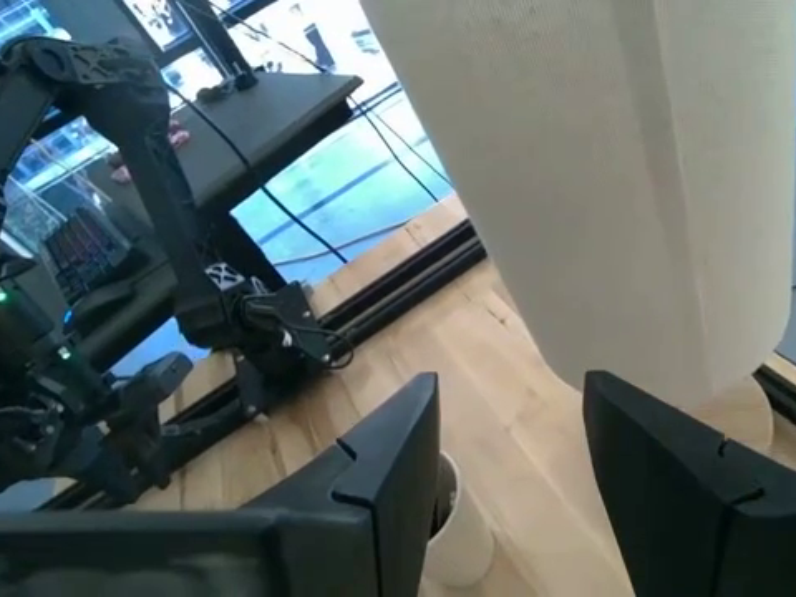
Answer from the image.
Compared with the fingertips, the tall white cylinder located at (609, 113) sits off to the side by 3.3 centimeters right.
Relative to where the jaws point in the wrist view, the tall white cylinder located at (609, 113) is 5.1 centimeters up.
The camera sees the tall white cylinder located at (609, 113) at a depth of 16.8 centimeters.
